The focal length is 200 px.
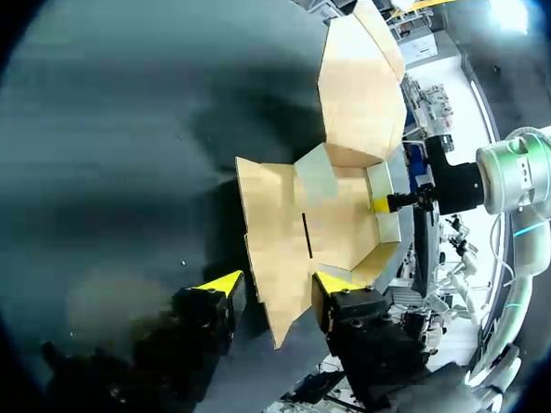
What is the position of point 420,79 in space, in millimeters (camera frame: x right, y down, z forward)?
(3520, -3087, 3018)

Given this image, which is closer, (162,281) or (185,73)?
(162,281)

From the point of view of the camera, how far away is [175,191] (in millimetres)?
111

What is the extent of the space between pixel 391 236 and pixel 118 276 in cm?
34.7

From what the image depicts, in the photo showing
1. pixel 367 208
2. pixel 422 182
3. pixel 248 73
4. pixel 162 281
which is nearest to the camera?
pixel 162 281

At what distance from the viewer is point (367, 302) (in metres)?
0.070

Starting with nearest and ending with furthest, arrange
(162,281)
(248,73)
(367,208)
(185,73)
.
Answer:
(162,281) < (185,73) < (248,73) < (367,208)

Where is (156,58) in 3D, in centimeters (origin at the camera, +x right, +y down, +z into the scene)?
(-9.6, -11.8, 10.1)

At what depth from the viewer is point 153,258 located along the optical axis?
9.7cm

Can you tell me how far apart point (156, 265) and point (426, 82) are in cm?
555.9

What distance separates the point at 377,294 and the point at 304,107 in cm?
21.0

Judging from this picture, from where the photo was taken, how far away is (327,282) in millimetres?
94

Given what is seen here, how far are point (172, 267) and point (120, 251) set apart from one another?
0.113 feet

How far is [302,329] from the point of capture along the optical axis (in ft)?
0.546

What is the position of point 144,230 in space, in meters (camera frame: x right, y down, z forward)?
(-0.076, 0.014, 0.096)

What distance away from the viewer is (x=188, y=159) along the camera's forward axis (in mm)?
119

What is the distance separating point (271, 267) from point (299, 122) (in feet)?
0.503

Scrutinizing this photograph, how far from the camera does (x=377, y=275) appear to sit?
7.86 inches

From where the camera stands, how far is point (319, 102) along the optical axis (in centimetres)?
23.6

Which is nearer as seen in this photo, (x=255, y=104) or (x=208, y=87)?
(x=208, y=87)

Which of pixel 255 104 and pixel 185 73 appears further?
pixel 255 104

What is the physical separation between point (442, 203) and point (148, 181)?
1.019ft

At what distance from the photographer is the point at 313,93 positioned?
23.1cm
